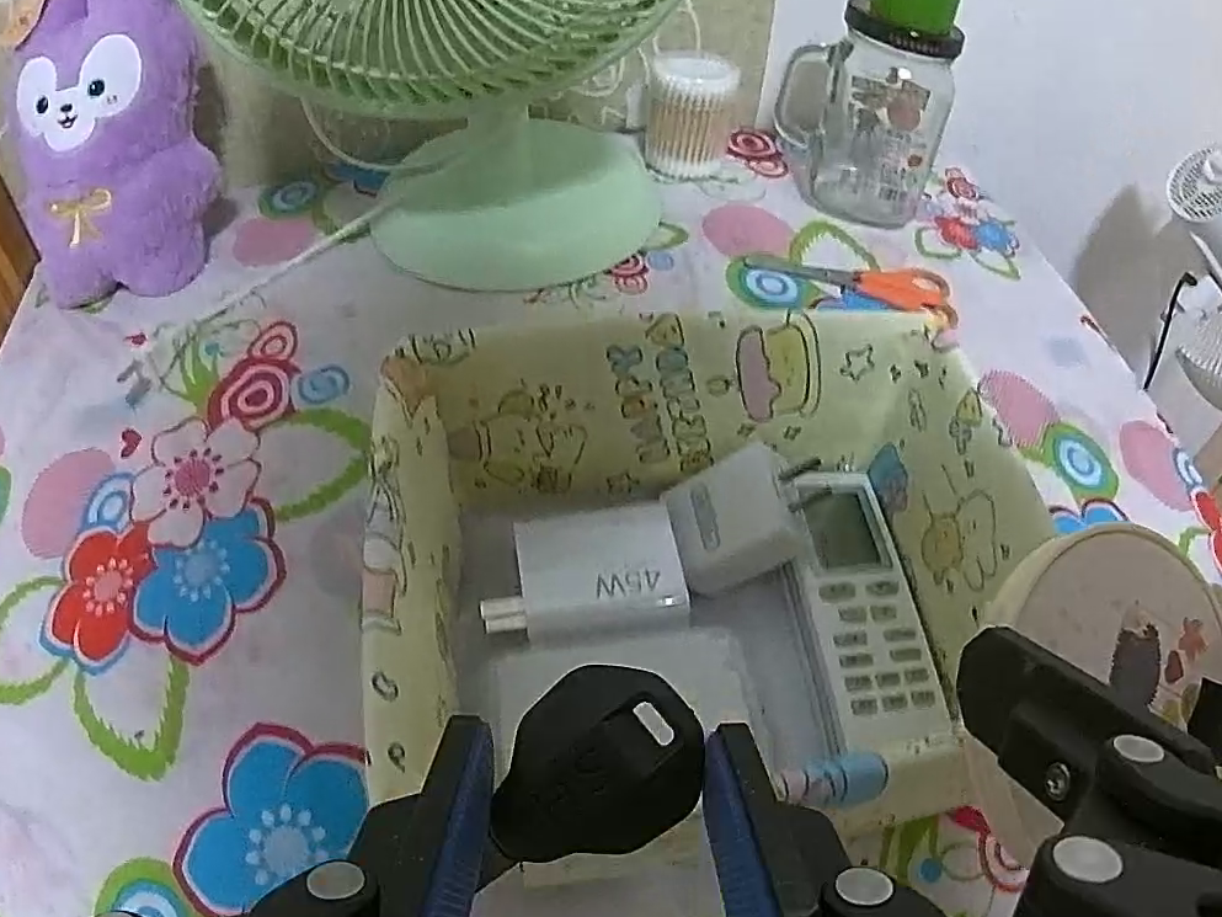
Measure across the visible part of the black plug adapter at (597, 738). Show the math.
Actual size ≈ 3.3 cm
Opposite edges: (597, 665), (597, 854)
Size in pixels = 854 - 665 = 189 px
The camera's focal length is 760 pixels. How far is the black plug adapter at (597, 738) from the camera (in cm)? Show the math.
Depth = focal length · actual size / size in pixels = 760 · 3.3 / 189 = 13.3 cm
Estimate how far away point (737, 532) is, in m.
0.262
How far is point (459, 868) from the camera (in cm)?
8.5
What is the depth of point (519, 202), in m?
0.397
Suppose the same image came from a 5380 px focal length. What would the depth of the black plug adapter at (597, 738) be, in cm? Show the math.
Depth = focal length · actual size / size in pixels = 5380 · 3.3 / 189 = 93.9 cm
